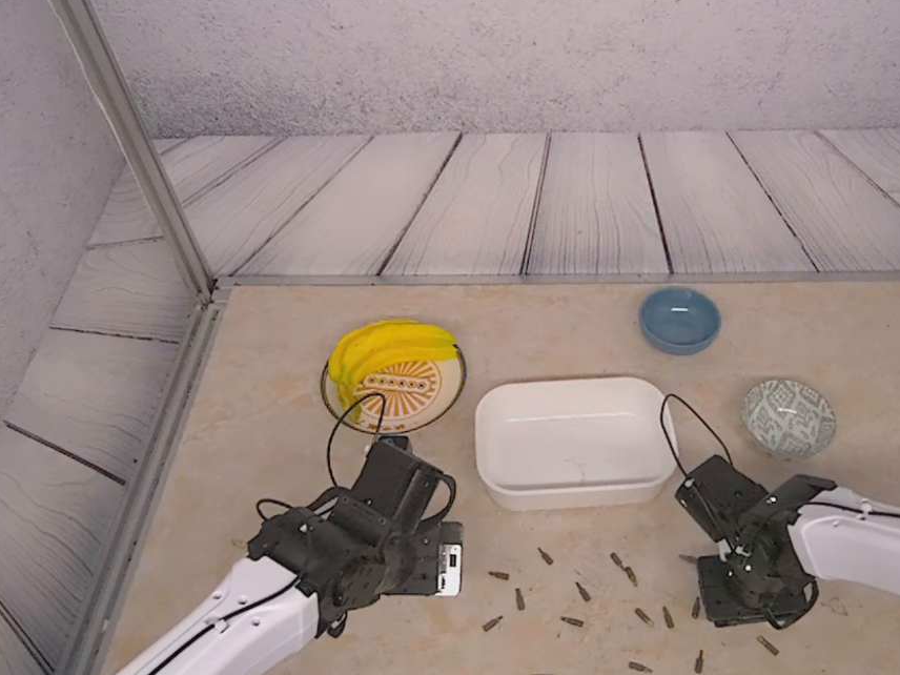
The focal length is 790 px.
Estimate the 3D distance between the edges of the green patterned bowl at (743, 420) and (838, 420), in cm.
11.7
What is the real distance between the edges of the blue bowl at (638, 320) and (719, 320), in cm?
11.7
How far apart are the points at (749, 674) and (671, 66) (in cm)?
72.4
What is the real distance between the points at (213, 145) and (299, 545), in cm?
71.5
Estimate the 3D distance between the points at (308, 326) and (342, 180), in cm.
22.4
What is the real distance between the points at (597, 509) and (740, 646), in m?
0.221
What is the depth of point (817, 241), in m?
1.224
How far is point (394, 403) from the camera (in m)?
1.079
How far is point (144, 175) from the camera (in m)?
1.083
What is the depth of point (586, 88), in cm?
103.2
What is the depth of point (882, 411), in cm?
106.9
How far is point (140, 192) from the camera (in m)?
1.103
